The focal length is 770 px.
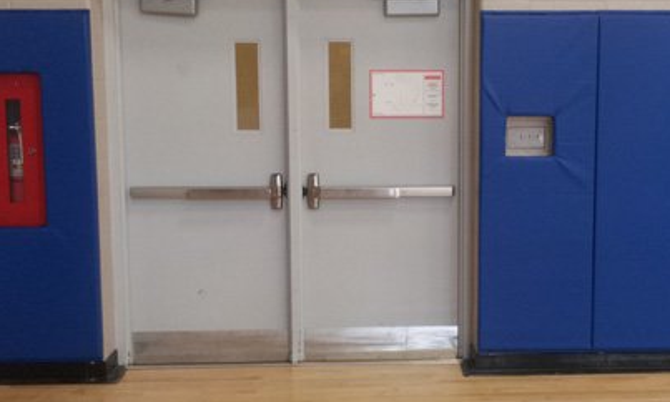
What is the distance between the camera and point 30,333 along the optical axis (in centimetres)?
411

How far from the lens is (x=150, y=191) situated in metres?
4.30

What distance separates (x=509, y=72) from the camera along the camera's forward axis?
3.92 metres

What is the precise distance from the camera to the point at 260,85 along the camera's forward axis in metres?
4.25

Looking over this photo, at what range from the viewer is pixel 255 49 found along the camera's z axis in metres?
4.23

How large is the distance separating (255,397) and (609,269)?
1.96 metres

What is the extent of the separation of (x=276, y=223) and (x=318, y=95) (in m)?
0.75

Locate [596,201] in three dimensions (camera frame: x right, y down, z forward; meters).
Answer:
(1.38, 0.00, 3.96)

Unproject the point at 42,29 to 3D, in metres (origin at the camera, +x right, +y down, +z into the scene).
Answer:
(-1.46, -0.86, 3.96)

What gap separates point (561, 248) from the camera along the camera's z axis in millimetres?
3997

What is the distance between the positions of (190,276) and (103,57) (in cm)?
127

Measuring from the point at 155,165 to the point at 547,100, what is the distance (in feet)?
7.06

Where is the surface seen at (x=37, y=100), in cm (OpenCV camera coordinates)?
(-151, -51, 403)

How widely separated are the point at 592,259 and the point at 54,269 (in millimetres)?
2812

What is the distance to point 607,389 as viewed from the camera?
12.6ft

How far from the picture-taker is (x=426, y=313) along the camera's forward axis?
4359 mm

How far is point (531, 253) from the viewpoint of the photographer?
13.2 feet

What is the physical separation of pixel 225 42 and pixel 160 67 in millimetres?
377
